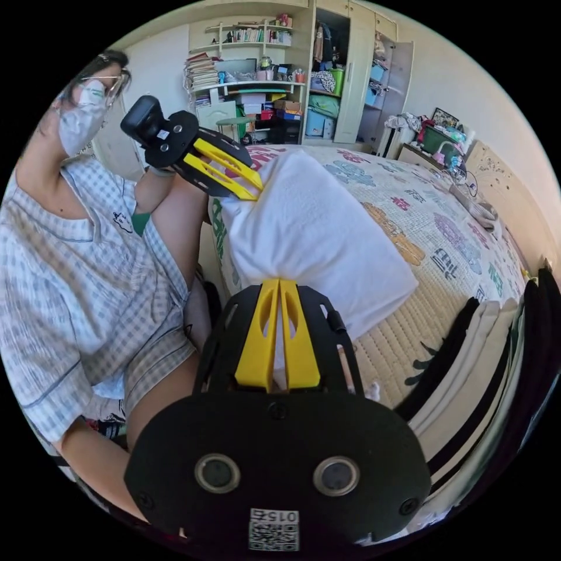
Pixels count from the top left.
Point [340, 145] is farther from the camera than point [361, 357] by 68.4 inches.
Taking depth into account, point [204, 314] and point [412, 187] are 35.1 inches apart.
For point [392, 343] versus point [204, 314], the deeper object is point [204, 314].
